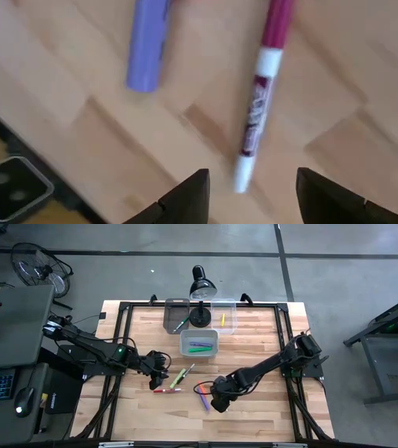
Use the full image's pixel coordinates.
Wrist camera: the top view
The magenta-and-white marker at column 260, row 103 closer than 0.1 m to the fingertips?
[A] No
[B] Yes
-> B
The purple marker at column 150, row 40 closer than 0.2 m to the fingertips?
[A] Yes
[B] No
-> A
